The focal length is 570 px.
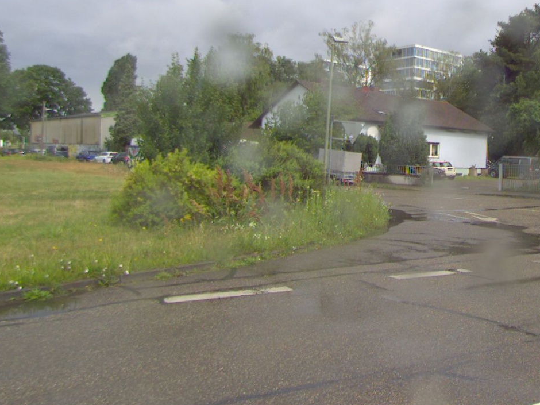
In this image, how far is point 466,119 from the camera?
5482cm

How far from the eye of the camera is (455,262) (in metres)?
8.51

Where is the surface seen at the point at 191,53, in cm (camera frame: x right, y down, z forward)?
(-189, -353, 1414)

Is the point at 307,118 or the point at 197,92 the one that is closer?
the point at 197,92

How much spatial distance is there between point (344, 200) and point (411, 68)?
2305cm

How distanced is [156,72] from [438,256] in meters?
8.87

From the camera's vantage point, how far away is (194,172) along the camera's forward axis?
35.5ft

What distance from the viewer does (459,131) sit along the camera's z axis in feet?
175

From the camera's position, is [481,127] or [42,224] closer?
[42,224]

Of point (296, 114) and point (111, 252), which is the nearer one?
point (111, 252)

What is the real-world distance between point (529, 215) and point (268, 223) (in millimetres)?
9437

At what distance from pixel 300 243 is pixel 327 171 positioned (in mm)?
9057

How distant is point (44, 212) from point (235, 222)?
154 inches

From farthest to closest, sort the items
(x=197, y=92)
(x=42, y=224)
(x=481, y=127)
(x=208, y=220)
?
(x=481, y=127) > (x=197, y=92) > (x=208, y=220) > (x=42, y=224)

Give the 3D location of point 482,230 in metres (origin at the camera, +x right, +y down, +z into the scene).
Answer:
(4.93, 0.65, 12.67)

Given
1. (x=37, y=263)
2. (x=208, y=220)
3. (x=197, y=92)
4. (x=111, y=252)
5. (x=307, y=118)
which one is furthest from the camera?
(x=307, y=118)

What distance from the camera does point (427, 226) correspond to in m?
13.5

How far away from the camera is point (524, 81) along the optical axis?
2304 inches

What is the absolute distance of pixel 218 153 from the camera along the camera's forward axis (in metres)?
13.5

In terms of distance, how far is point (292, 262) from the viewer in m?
10.4

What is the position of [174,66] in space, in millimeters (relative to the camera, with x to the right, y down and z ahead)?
(-2182, -3047, 13486)

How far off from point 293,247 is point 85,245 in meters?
3.33

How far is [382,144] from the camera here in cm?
3422
